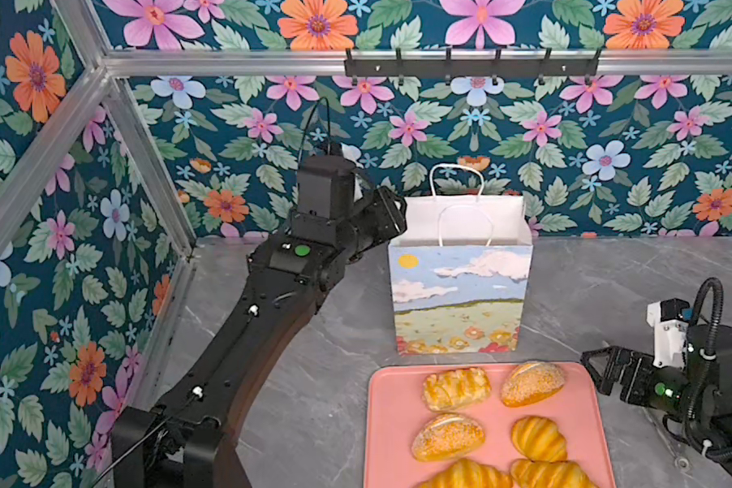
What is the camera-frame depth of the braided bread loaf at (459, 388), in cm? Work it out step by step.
Edge pixels: (423, 393), (495, 383)
Real span ≈ 12.0 cm
Span in pixels = √((495 − 423)² + (393 − 383)²) = 73 px
Focal length ≈ 590 px
Depth = focal length × real span / span in pixels = 590 × 12.0 / 73 = 97.0 cm
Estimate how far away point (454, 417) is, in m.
0.934
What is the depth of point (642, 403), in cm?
77.3
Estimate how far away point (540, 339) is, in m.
1.077
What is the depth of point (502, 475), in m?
0.890
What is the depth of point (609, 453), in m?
0.929
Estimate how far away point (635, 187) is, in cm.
117.1
